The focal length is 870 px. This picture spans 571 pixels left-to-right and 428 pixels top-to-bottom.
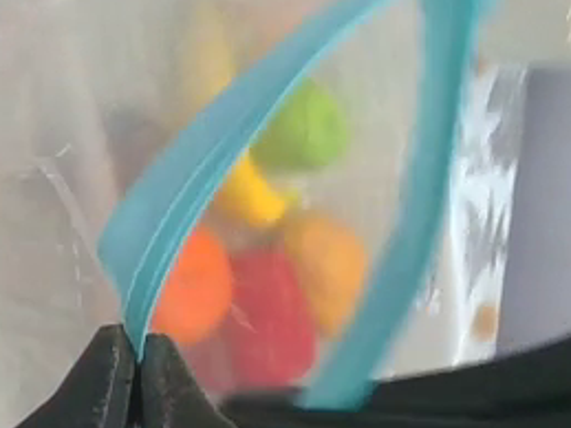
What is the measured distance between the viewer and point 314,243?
1.917 feet

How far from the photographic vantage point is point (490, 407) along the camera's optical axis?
23.1 centimetres

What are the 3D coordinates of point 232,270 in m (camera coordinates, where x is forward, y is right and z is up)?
(0.534, -0.033, -0.035)

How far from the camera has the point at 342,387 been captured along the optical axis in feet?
0.806

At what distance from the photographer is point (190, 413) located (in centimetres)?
10.2

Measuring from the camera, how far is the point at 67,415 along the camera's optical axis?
98mm

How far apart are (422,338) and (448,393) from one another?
373 millimetres

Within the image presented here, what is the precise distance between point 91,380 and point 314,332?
1.484 ft

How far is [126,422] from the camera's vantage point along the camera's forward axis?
0.323ft

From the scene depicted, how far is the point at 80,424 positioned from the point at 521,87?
785 millimetres

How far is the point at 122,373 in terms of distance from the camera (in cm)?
11.7

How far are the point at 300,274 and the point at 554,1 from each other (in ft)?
0.904

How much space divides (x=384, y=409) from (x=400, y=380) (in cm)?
1.1

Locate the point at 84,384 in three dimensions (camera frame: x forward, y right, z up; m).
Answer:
(0.110, -0.026, -0.022)

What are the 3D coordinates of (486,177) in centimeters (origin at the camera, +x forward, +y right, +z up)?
(80.6, 17.5, 3.2)

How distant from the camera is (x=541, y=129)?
872 mm

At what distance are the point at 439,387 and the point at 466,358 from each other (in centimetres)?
60.0

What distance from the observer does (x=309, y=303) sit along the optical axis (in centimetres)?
56.4
